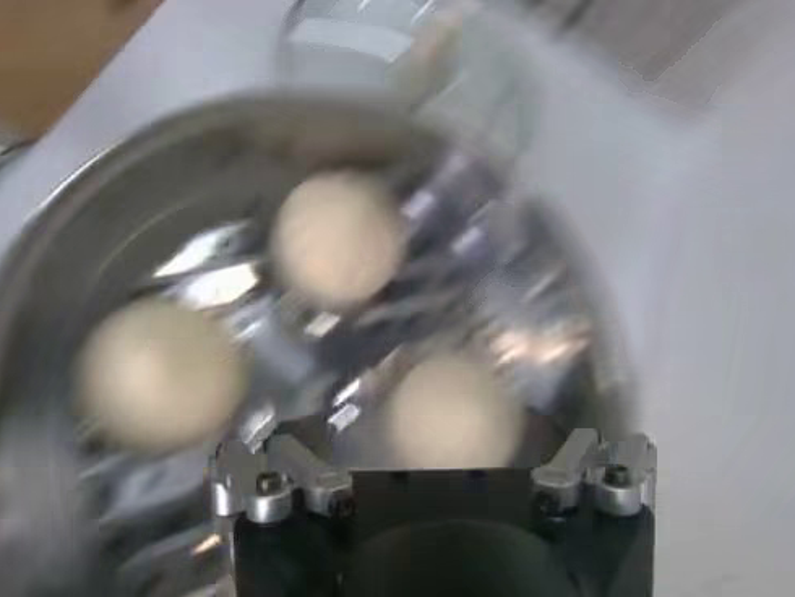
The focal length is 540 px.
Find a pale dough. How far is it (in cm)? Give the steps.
Position in the image: (163, 373)
Edge pixels: (87, 342), (230, 414)
Apparent size = √((230 - 87)² + (414 - 342)²) = 160 px
Physical size ≈ 7.1 cm
Depth = focal length · physical size / apparent size = 540 · 7.1 / 160 = 24.0 cm
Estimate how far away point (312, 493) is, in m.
0.147
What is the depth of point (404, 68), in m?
0.525
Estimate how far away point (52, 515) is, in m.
0.241
